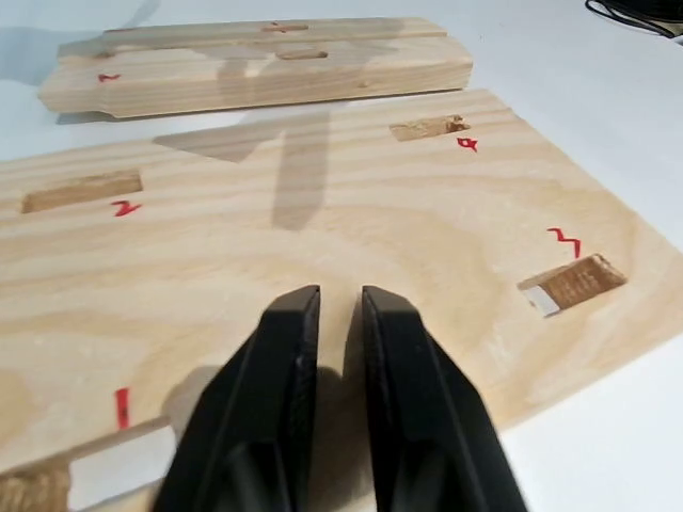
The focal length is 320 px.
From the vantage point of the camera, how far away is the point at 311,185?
0.470 feet

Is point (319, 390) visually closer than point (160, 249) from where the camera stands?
Yes

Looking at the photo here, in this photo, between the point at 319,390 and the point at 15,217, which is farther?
the point at 15,217

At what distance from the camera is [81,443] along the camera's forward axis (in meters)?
0.085

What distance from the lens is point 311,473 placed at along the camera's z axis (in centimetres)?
8.0

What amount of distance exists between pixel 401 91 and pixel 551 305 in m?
0.165

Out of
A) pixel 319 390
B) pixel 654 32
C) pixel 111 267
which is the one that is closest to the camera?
pixel 319 390

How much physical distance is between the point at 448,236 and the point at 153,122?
171 millimetres

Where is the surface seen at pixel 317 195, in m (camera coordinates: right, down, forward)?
(-0.010, -0.034, 0.140)

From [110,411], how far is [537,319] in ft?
0.433

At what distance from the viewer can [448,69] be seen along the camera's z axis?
8.19 inches

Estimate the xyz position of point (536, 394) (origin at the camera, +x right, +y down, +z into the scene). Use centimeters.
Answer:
(5.8, 3.6, 9.6)

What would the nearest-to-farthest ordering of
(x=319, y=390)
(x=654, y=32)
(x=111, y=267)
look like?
(x=319, y=390), (x=111, y=267), (x=654, y=32)

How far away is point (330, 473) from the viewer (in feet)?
0.261

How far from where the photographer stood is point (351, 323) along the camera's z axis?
4.12 inches

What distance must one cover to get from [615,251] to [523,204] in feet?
0.125

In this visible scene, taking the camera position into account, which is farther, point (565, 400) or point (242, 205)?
point (242, 205)

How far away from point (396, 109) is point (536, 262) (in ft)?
0.392

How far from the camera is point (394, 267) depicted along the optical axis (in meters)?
0.118

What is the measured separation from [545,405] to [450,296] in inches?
1.62

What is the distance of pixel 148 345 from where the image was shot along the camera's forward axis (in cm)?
9.7

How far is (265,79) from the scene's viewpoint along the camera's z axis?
0.592ft

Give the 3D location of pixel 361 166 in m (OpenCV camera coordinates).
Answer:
(0.009, -0.050, 0.152)
